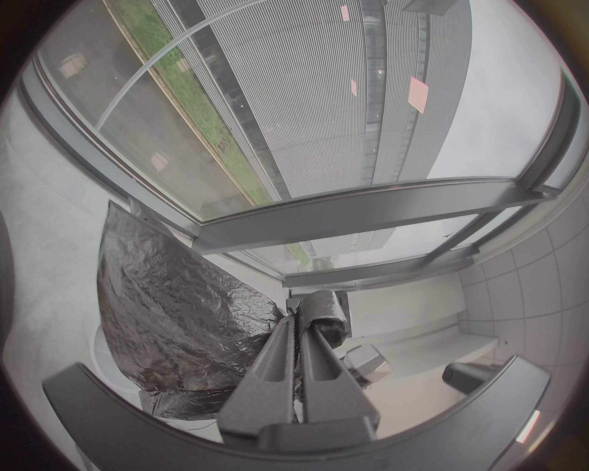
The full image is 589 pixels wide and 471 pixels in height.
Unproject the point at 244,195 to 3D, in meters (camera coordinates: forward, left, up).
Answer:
(0.617, 0.202, 0.165)

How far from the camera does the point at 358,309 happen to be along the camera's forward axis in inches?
81.38

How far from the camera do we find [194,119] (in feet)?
1.052

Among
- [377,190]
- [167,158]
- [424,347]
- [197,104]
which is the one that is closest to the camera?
[197,104]

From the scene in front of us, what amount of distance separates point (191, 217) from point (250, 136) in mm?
525

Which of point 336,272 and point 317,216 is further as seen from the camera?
point 336,272

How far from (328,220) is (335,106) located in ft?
1.266

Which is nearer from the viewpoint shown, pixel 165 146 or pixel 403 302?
pixel 165 146

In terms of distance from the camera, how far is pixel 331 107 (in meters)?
0.332

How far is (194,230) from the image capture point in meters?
0.715

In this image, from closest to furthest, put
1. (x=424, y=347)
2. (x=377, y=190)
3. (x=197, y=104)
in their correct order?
1. (x=197, y=104)
2. (x=377, y=190)
3. (x=424, y=347)

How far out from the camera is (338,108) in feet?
1.106

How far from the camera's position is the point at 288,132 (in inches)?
15.16

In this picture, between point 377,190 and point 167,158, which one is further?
point 377,190

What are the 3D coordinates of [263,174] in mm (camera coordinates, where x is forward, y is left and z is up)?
(526, 106, 212)

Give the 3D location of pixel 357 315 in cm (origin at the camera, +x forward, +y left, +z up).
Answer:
(204.8, -90.4, -112.9)

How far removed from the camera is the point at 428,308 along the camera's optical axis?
184.8 cm

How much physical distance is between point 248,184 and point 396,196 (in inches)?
22.84

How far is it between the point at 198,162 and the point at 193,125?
135 millimetres

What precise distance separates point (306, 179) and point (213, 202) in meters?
0.407

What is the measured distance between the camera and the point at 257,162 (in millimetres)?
476

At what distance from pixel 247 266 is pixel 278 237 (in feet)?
2.446

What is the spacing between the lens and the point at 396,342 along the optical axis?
196.2 cm
